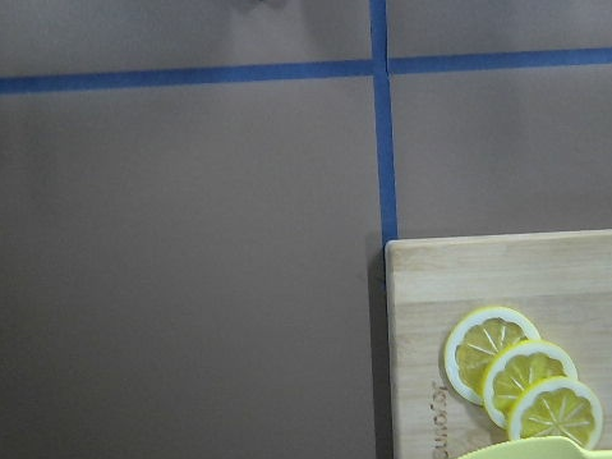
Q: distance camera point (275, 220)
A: I'd estimate 0.36 m.
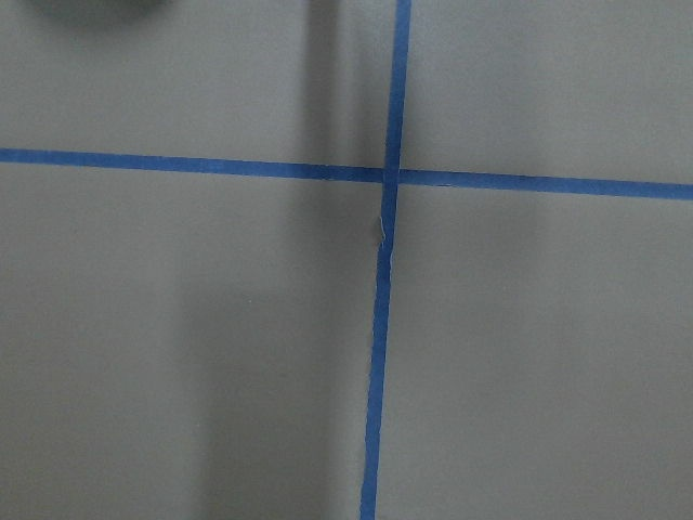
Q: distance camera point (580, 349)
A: I'd estimate 0.32 m.
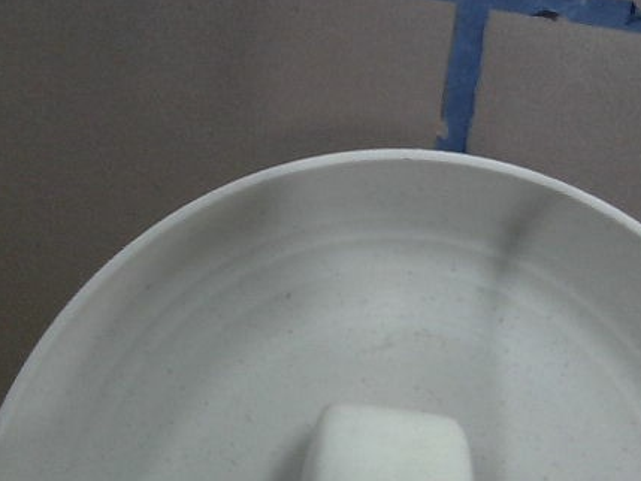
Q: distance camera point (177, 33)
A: I'd estimate 0.20 m.
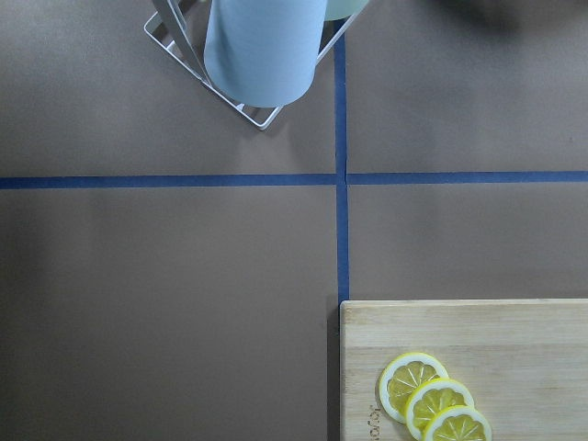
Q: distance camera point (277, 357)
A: I'd estimate 0.37 m.
